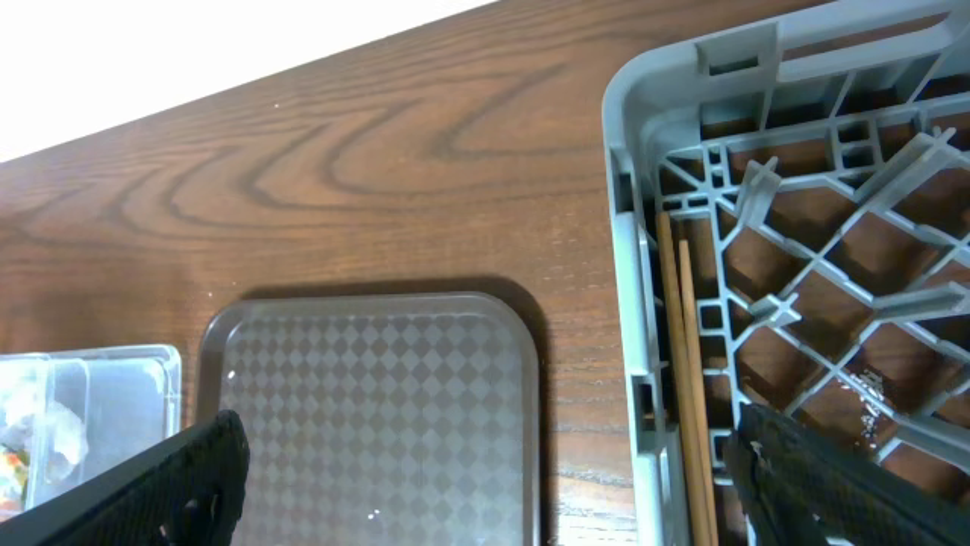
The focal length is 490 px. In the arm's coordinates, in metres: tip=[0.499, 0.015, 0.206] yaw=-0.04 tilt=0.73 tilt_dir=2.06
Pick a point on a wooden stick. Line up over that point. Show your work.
Wooden stick: pixel (664, 237)
Going straight down, the gripper lands at: (631, 392)
Gap right in the image: about 0.024 m
Gap up in the image: about 0.085 m
Image right, in the arm's axes = (cos(yaw), sin(yaw)) = (cos(-0.04), sin(-0.04)) = (0.999, -0.040)
Image up, in the arm's axes = (-sin(yaw), cos(yaw)) = (0.040, 0.999)
Move = gap right * image right + gap up * image up = 0.024 * (0.999, -0.040) + 0.085 * (0.040, 0.999) = (0.027, 0.084) m
Goal = tip + move = (0.499, 0.015) + (0.027, 0.084) = (0.526, 0.099) m
Distance to move = sqrt(0.027^2 + 0.084^2) = 0.088 m
Lined up before moving (within 0.02 m)? 0.088 >= 0.02, so no
